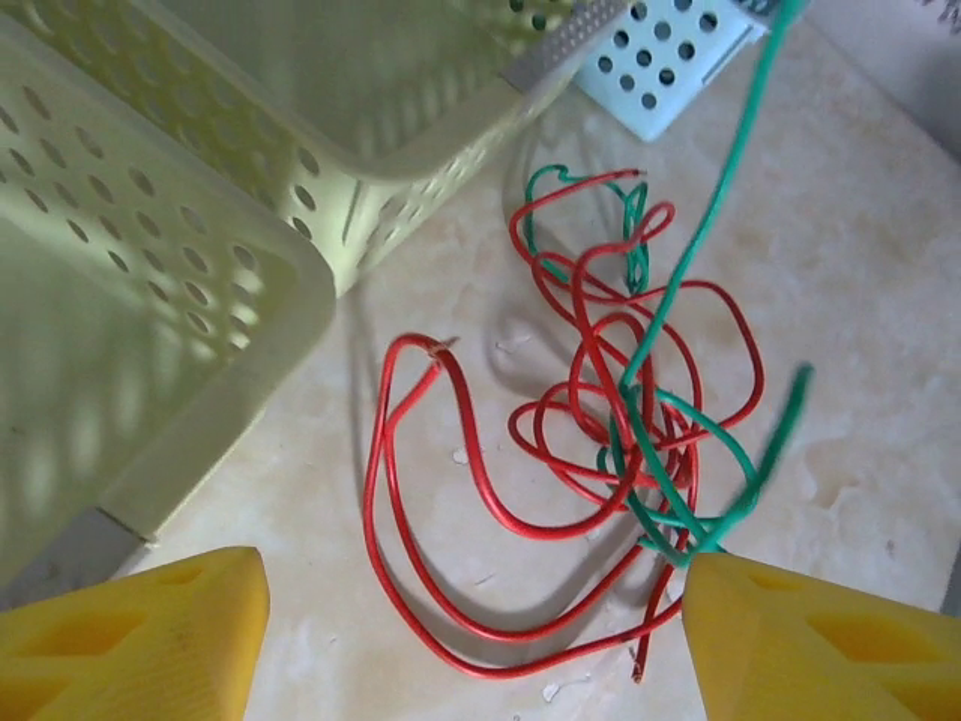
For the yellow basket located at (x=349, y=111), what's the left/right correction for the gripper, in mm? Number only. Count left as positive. 55
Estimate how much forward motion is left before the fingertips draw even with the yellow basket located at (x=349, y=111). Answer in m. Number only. 0.209
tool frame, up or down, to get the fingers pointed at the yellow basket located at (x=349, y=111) up
